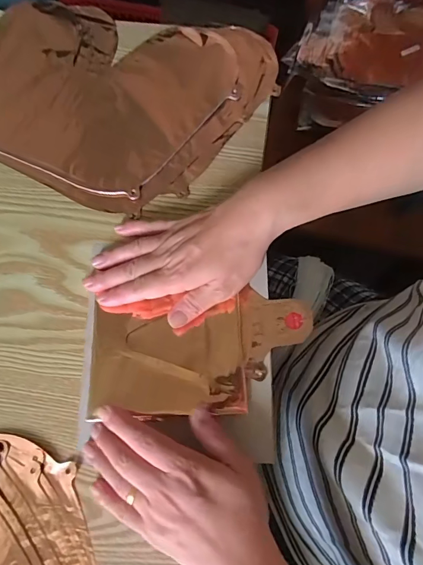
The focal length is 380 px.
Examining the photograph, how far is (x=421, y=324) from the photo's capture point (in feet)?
0.941

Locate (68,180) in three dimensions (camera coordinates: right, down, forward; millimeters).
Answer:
(-146, -101, 391)

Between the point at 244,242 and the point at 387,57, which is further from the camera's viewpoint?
the point at 387,57

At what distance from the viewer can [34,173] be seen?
0.395 metres

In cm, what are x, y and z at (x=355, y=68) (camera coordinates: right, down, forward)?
(26.4, -39.1, 73.9)

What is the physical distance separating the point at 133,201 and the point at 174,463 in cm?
24.6

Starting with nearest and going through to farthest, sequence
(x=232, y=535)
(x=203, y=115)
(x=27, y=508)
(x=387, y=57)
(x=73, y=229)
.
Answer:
(x=232, y=535) < (x=27, y=508) < (x=73, y=229) < (x=203, y=115) < (x=387, y=57)

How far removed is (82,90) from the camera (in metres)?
0.423

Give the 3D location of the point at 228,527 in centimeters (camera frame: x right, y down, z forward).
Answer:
(1.1, 16.7, 24.6)

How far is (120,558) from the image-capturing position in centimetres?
28.1

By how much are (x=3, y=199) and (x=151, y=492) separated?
0.313 metres

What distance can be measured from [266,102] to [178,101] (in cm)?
9.4

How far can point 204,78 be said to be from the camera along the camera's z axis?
0.433m

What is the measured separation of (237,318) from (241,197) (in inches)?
4.06

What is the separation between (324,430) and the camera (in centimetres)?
33.9

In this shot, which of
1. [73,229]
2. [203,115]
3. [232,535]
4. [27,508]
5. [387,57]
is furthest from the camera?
[387,57]

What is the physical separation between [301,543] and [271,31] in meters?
0.900

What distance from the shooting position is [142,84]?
423 mm

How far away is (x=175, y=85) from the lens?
42.9 centimetres

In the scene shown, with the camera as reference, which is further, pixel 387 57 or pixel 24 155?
pixel 387 57

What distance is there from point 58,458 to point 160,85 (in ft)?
1.262

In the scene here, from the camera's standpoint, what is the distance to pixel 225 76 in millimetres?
431
